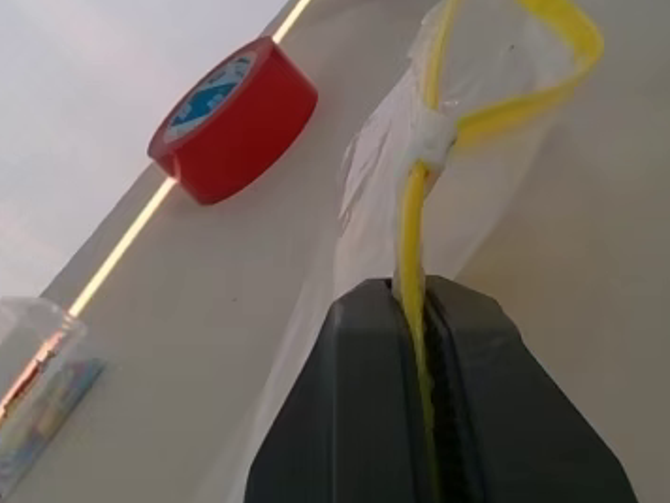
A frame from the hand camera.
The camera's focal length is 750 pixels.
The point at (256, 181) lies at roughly 47.4 centimeters from the camera.
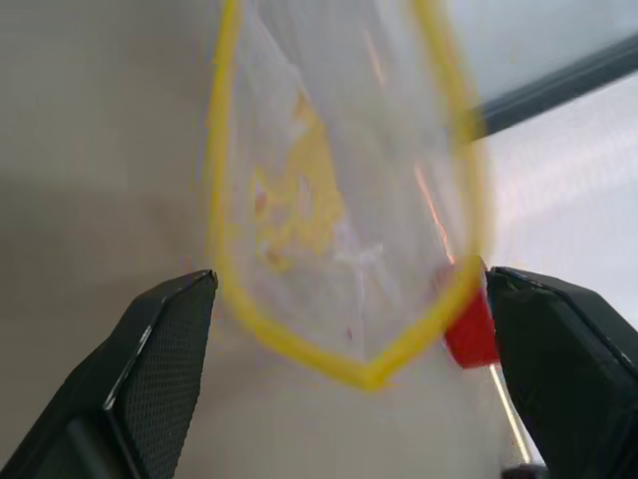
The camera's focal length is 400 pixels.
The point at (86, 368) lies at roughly 6.1 centimeters from the camera.
